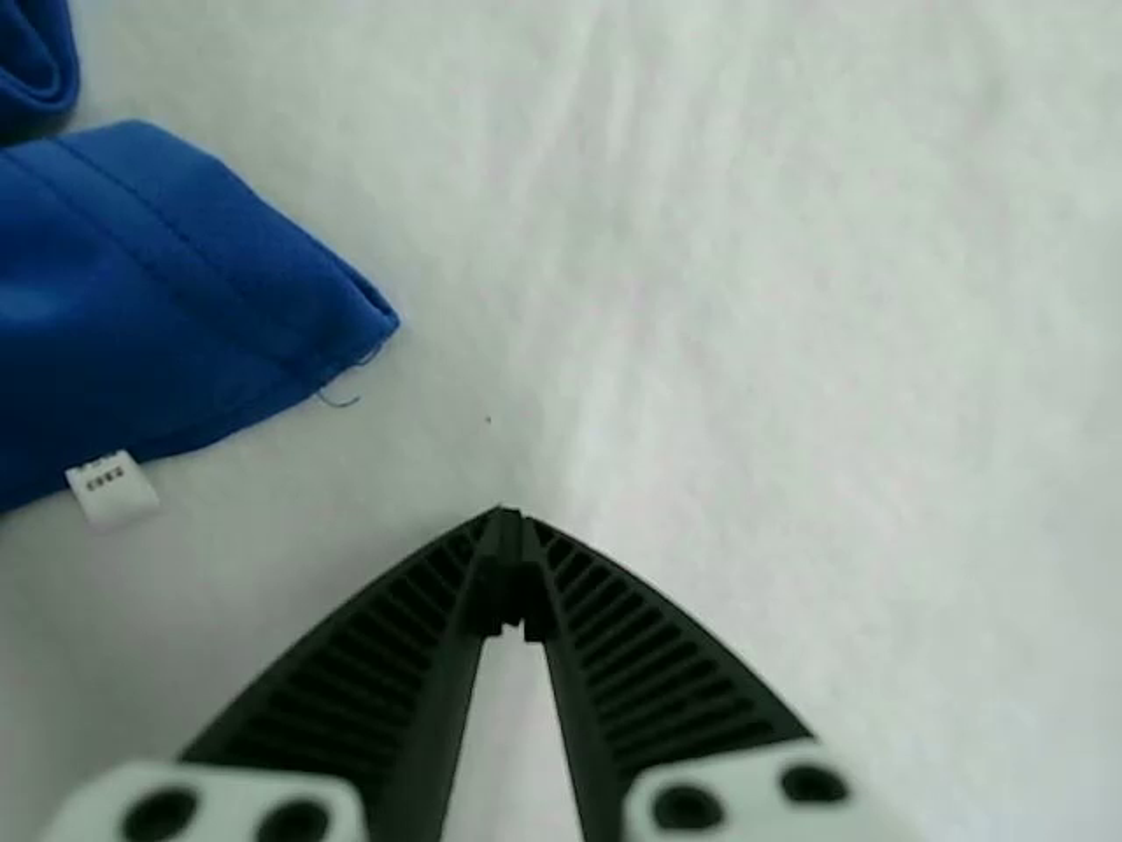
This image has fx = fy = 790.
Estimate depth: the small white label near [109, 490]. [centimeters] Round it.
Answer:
Around 14 cm
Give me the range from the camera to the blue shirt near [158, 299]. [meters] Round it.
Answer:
Around 0.11 m
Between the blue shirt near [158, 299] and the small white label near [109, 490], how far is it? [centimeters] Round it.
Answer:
Around 5 cm
